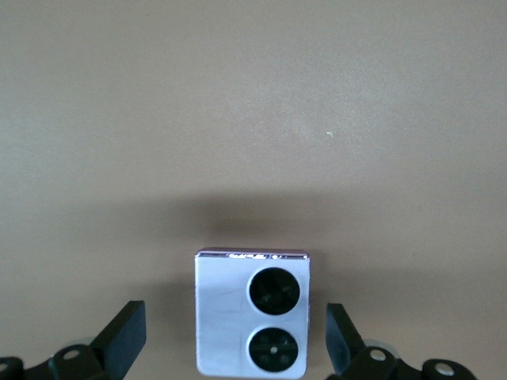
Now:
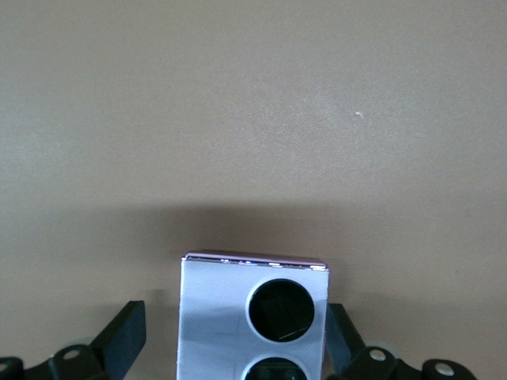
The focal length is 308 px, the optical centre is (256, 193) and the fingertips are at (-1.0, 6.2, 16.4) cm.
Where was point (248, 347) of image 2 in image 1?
[250, 320]
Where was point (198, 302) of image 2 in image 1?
[209, 288]
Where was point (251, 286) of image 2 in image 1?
[250, 274]
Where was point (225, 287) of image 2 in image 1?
[230, 276]
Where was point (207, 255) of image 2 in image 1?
[215, 251]
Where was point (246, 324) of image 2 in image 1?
[248, 303]
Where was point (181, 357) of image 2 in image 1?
[198, 330]
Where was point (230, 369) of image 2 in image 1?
[237, 338]
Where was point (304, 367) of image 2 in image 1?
[294, 334]
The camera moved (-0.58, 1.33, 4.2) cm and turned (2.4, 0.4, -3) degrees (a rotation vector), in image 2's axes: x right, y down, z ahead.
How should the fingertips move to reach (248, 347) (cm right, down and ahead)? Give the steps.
Same point in image 1: (250, 320)
Lens distortion: small
With the camera's turn undone = (250, 320) rotated by (-2.4, -0.4, 3) degrees = (241, 335)
Parallax in y = 335 - 347 = -12 px
Pixels from centre = 335 - 193 = 142 px
Depth = (focal length × move down - pixels from centre × move ahead) / parallax = (308 × 1.33 - 142 × 4.2) / (-12) = (409.64 - 596.4) / (-12) = -186.76 / (-12) = 15.6 cm
Right of the camera = (x - centre x) × depth / focal length = (248 - 256) × 15.6 / 308 = -0.4 cm
Down from the camera = (y - centre y) × depth / focal length = (347 - 193) × 15.6 / 308 = 7.8 cm
Offset = (right, down, depth) - fingertips = (-0.4, 7.8, 15.6) - (-1.0, 6.2, 16.4) = (0.6, 1.6, -0.8) cm
Would closing now pinch that exact spot? maybe
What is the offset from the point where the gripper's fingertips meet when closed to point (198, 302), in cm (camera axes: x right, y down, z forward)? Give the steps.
Same point in image 1: (209, 288)
Lens distortion: small
With the camera's turn undone = (209, 288) rotated by (-2.4, -0.4, 3) degrees = (201, 300)
Parallax in x = 201 - 198 = 3 px, too small to triangulate
Estimated depth ≈ 15.1 cm
Right of the camera = (x - centre x) × depth / focal length = (198 - 256) × 15.1 / 308 = -2.8 cm
Down from the camera = (y - centre y) × depth / focal length = (302 - 193) × 15.1 / 308 = 5.3 cm
Offset = (right, down, depth) - fingertips = (-2.8, 5.3, 15.1) - (-1.0, 6.2, 16.4) = (-1.8, -0.9, -1.3) cm
Would closing now pinch that exact spot? yes
